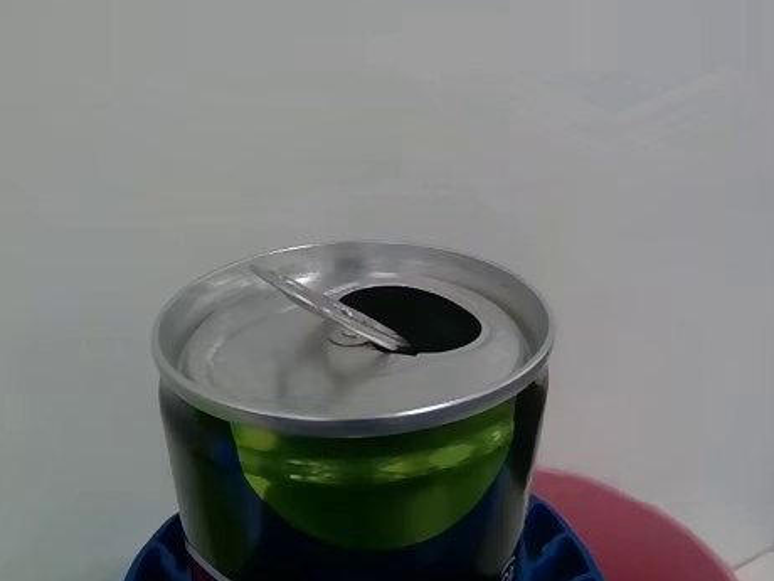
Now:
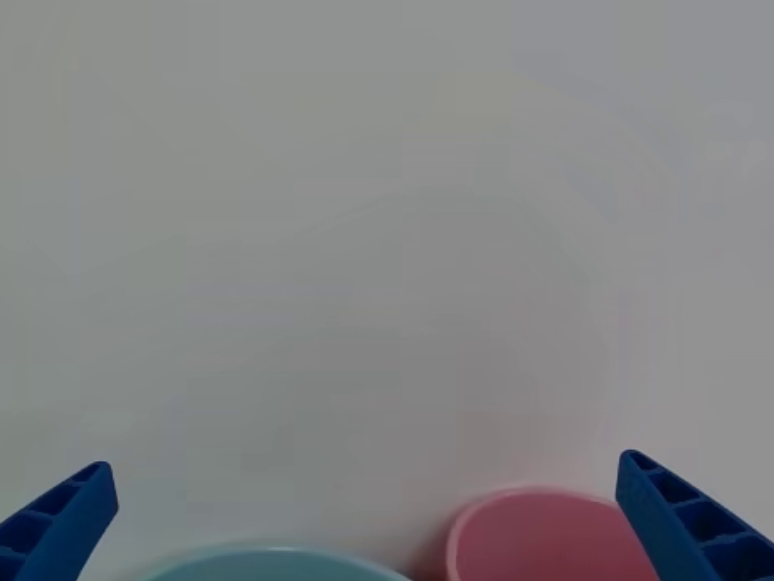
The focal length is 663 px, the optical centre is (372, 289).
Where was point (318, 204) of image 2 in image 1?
[275, 229]
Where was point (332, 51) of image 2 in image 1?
[276, 92]
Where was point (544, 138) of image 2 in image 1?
[479, 150]
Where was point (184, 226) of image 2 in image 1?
[154, 260]
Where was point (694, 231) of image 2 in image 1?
[629, 219]
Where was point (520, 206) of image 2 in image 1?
[463, 212]
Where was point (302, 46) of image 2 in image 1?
[247, 90]
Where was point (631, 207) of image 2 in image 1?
[568, 203]
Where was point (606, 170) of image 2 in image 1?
[541, 172]
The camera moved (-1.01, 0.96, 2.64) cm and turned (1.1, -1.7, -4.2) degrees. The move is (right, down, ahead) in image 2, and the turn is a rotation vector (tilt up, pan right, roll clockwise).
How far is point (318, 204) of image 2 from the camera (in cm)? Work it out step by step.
Same point in image 1: (275, 229)
Lens distortion: small
Without the rotation = (275, 229) rotated by (-1.1, 1.7, 4.2) degrees = (299, 236)
Disparity in y = 236 - 204 = 32 px
Pixels from centre = 236 - 289 = -53 px
Depth = (focal length · move down - pixels from centre · move ahead) / disparity = (663 · 0.96 - (-53) · 2.64) / 32 = (636.48 - (-139.92)) / 32 = 776.4 / 32 = 24.3 cm
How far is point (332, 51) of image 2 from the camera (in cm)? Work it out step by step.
Same point in image 1: (276, 92)
Lens distortion: small
Without the rotation = (276, 92) rotated by (-1.1, 1.7, 4.2) degrees = (311, 101)
Disparity in y = 101 - 51 = 50 px
Pixels from centre = 101 - 289 = -188 px
Depth = (focal length · move down - pixels from centre · move ahead) / disparity = (663 · 0.96 - (-188) · 2.64) / 50 = (636.48 - (-496.32)) / 50 = 1132.8 / 50 = 22.7 cm
